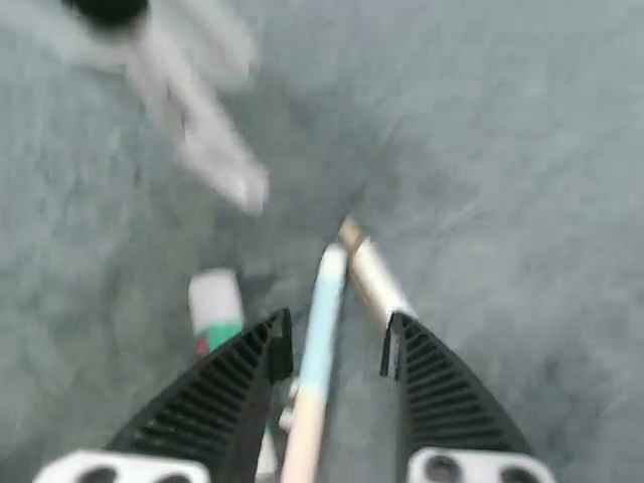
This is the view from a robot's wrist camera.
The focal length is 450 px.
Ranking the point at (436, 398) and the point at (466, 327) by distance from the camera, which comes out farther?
The point at (466, 327)

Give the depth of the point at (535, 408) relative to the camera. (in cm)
19.4 cm

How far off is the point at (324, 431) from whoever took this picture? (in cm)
18.9 cm

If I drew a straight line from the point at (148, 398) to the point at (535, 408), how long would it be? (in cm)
16.5 cm

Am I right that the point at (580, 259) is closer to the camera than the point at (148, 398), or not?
No

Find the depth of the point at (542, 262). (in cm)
23.2 cm

